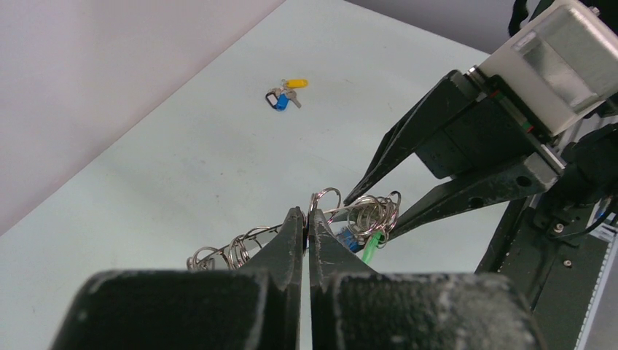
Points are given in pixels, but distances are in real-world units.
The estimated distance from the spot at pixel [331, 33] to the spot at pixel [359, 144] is 34.3 cm.
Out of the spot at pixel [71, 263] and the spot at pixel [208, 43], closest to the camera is the spot at pixel [71, 263].
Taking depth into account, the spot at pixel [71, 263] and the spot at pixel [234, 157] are 33.2 cm apart.
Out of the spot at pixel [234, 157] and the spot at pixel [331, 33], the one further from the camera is the spot at pixel [331, 33].
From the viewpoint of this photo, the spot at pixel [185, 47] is 68.9 cm away.
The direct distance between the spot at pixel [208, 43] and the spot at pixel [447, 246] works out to 66.8 cm.
